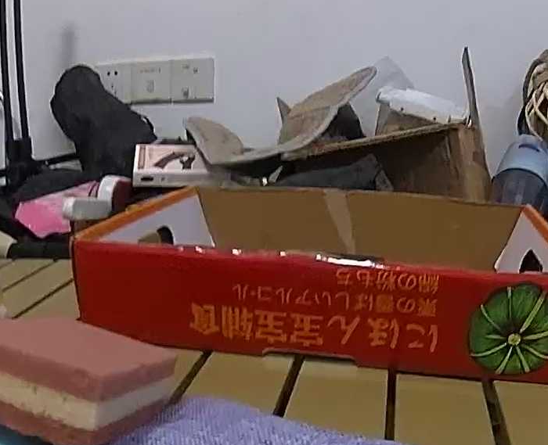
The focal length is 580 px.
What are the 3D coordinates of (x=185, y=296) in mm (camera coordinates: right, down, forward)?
(-57, 46, 367)

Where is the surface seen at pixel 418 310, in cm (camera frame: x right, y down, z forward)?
(8.4, 5.0, 32.9)

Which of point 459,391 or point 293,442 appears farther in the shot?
point 459,391

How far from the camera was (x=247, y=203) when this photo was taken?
58.8 cm

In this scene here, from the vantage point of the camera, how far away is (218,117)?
115.0 cm

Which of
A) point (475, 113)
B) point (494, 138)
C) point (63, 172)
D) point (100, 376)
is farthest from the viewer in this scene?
point (494, 138)

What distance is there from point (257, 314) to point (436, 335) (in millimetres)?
110

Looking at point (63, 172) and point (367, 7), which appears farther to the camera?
point (367, 7)

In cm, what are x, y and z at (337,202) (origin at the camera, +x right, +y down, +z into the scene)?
(6.1, -2.0, 56.6)

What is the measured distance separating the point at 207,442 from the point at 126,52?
1088mm

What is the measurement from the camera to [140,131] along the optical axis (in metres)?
1.068

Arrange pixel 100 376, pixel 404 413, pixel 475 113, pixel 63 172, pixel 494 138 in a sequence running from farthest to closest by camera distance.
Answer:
pixel 494 138 > pixel 63 172 > pixel 475 113 > pixel 404 413 > pixel 100 376

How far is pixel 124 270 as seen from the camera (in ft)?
1.225

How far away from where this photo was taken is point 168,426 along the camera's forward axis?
221 millimetres

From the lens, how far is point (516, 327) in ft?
1.038

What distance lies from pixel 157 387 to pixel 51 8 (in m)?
1.176

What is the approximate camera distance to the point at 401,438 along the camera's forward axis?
27.5 cm

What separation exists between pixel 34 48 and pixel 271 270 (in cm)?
108.8

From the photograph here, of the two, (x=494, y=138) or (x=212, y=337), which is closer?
(x=212, y=337)

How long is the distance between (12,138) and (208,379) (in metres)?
0.787

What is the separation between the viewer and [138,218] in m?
0.476

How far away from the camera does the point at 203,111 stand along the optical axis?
1153 mm

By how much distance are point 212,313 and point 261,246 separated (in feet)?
0.745
